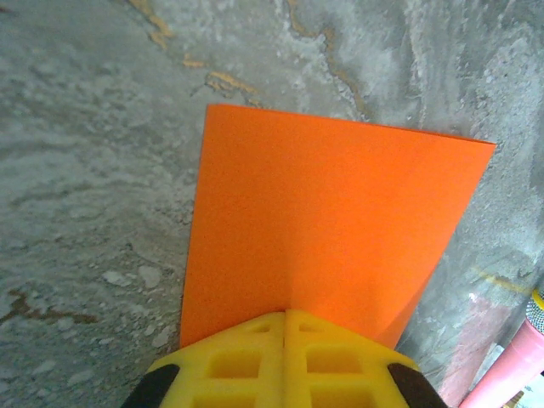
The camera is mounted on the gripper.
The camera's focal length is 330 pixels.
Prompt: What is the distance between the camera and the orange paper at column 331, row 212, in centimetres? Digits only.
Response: 8.1

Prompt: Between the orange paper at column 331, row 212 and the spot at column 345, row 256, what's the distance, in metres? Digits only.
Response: 0.018

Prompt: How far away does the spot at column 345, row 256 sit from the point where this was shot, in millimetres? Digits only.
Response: 92

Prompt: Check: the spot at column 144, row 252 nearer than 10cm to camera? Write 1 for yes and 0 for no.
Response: 1

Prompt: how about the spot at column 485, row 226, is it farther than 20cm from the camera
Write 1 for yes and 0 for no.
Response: 0

